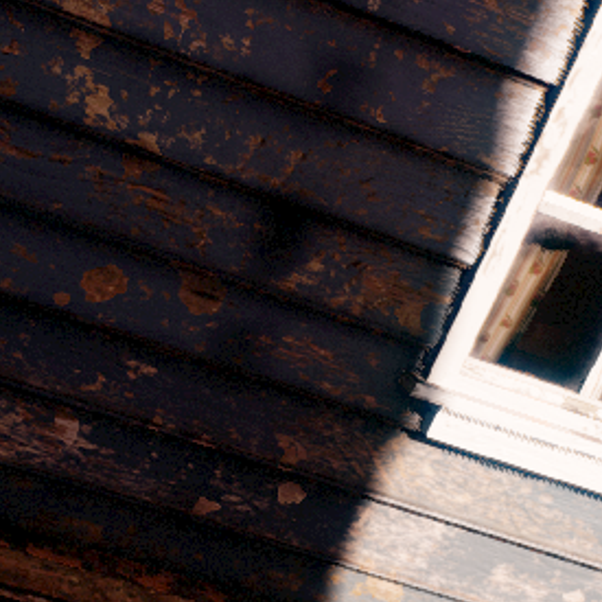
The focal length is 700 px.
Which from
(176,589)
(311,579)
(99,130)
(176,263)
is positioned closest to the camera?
(99,130)

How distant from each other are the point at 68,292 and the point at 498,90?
1085 millimetres

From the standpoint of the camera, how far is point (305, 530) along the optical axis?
187cm

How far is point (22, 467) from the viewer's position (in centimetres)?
169

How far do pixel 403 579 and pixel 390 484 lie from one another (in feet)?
0.96

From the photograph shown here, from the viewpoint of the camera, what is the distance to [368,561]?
192cm

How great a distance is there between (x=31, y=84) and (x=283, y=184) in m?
0.61

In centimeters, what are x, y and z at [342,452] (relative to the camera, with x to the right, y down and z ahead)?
(10, 40, 184)

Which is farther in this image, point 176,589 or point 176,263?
point 176,589

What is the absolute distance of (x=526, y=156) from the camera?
1731 mm

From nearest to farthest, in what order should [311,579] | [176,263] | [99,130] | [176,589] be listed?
[99,130] < [176,263] < [176,589] < [311,579]

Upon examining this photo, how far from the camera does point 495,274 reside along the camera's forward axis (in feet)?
5.77

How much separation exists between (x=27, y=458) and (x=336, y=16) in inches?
50.4

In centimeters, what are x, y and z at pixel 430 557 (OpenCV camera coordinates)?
(34, 71, 195)

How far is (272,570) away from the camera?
1.89 m

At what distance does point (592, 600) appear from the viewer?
2073 millimetres

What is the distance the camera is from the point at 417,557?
1.95 meters

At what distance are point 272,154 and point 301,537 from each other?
3.28 ft

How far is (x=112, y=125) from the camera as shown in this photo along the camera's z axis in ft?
5.12

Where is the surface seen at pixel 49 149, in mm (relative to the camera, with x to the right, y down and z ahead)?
(-580, -343, 1555)

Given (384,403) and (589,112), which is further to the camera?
(589,112)

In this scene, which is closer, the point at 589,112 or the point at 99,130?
the point at 99,130

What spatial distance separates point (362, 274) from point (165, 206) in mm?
500
